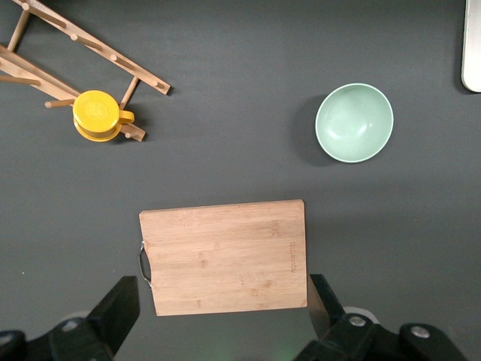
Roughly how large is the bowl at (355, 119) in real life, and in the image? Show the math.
Real span ≈ 13.6 cm
Edge pixels: (354, 83), (354, 162)
Span in pixels = 162 − 83 = 79 px
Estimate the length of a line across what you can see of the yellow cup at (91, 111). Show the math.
Real span ≈ 8.5 cm
Edge pixels: (76, 100), (118, 132)
Span in pixels = √((118 − 76)² + (132 − 100)²) = 53 px
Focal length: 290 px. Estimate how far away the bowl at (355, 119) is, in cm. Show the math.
Depth = focal length × real span / span in pixels = 290 × 13.6 / 79 = 49.9 cm
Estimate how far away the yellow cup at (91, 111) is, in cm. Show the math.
Depth = focal length × real span / span in pixels = 290 × 8.5 / 53 = 46.5 cm
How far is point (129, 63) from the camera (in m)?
0.49
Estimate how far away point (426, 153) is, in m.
0.56
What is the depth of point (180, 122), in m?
0.56
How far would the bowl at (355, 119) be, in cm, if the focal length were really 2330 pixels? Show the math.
Depth = focal length × real span / span in pixels = 2330 × 13.6 / 79 = 401.1 cm
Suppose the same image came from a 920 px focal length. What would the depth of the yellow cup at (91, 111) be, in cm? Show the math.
Depth = focal length × real span / span in pixels = 920 × 8.5 / 53 = 147.5 cm
